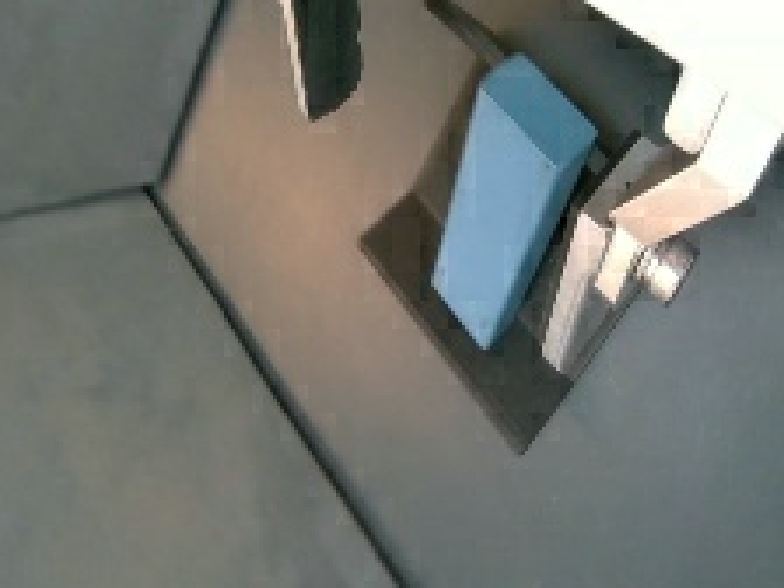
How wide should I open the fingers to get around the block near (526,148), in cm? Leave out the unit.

4.3

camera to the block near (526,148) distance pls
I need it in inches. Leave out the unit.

7.8

